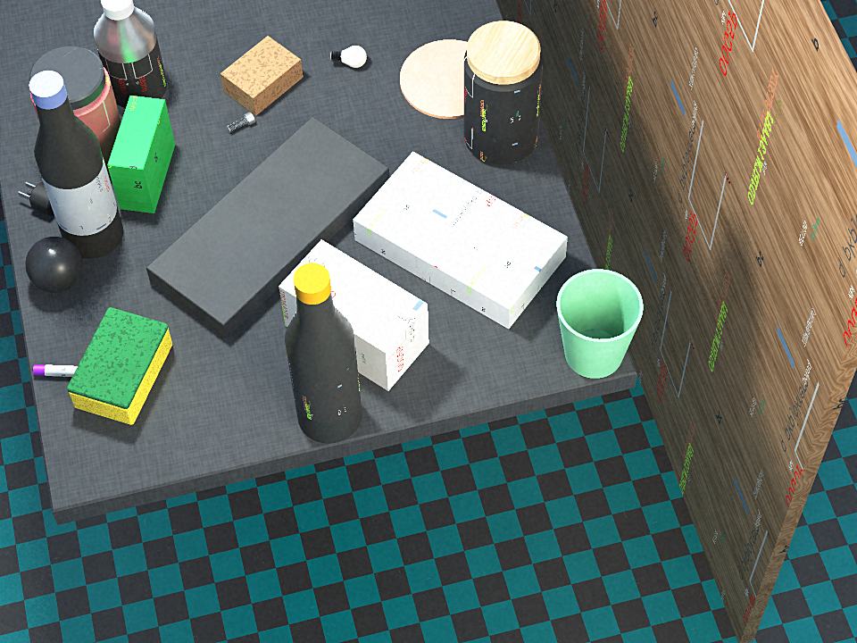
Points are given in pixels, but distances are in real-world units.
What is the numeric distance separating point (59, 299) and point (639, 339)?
104.6 cm

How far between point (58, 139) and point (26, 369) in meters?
1.068

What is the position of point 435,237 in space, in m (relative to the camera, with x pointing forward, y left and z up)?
(1.680, -0.006, 0.081)

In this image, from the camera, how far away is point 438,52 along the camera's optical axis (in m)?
1.845

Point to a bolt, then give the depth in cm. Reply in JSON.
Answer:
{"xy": [242, 121], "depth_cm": 179.4}

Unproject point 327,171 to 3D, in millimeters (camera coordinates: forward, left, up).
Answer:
(1738, 101, 149)

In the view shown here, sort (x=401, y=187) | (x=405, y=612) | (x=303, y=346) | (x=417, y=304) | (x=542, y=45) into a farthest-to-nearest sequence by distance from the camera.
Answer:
1. (x=542, y=45)
2. (x=405, y=612)
3. (x=401, y=187)
4. (x=417, y=304)
5. (x=303, y=346)

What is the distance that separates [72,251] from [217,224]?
14.2cm

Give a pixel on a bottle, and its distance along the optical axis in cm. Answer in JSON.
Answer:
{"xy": [129, 53], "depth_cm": 172.4}

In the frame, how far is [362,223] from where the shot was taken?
168.9 cm

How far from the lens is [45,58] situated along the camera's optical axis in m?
1.692

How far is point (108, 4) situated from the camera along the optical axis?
1.697m

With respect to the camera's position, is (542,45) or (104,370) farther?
(542,45)

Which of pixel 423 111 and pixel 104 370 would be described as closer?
pixel 104 370

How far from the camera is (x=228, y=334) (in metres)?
1.665

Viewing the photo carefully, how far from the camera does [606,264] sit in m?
2.598

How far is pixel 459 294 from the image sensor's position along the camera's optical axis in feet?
5.491

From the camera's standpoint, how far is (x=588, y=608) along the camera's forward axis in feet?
7.778

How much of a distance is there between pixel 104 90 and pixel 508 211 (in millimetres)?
409
